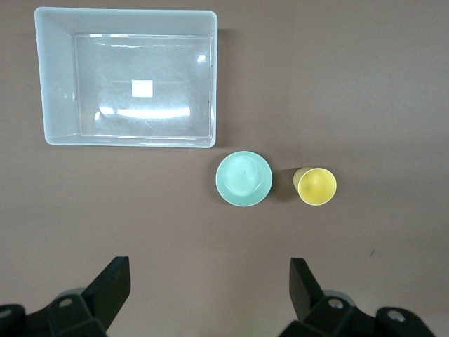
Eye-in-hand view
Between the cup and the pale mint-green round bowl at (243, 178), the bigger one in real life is the pale mint-green round bowl.
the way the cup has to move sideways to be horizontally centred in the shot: left.
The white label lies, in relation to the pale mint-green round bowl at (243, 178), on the left side of it in the image.
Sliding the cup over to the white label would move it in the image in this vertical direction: up.
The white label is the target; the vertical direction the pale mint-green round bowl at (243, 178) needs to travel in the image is up.
